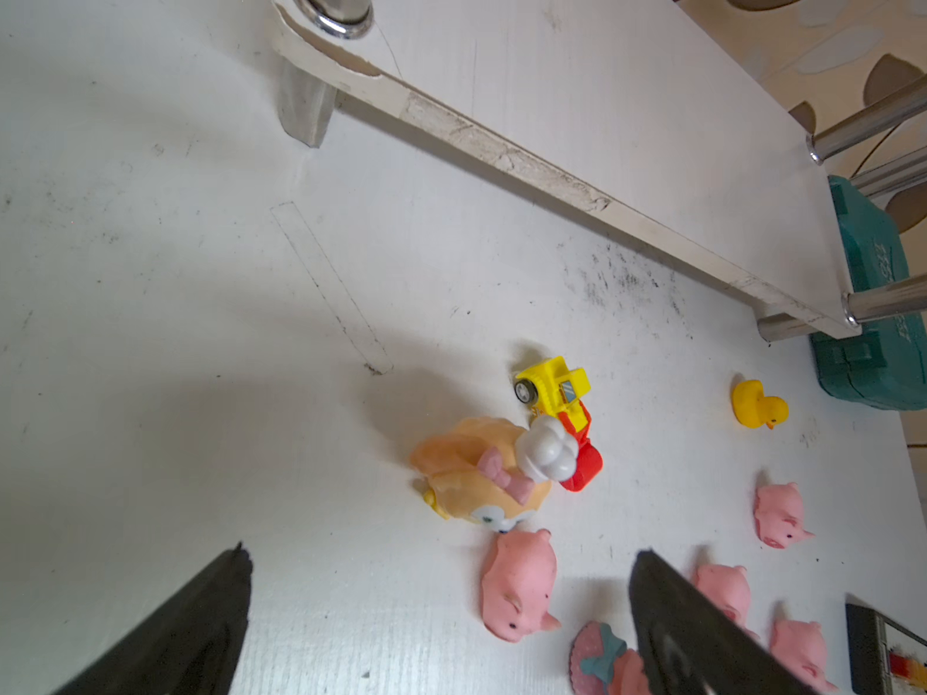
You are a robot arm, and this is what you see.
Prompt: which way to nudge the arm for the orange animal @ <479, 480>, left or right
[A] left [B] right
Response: [B] right

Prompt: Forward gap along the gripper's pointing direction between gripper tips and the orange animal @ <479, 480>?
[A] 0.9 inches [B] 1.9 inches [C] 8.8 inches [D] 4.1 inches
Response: [B] 1.9 inches

